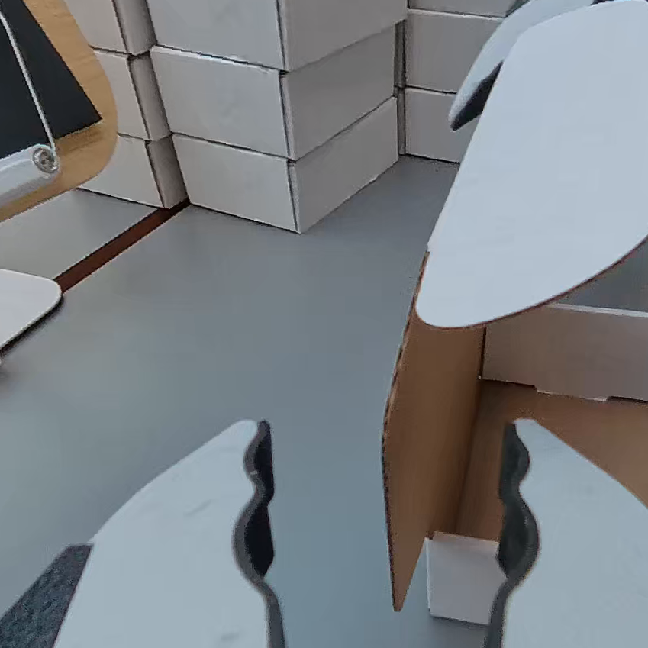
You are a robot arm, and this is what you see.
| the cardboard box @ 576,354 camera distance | 30.9 centimetres |
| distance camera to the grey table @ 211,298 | 43.5 centimetres |
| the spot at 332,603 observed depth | 23.5 centimetres |
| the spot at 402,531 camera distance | 16.6 centimetres |
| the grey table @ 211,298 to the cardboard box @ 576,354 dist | 24.0 centimetres |
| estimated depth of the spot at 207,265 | 47.2 centimetres |
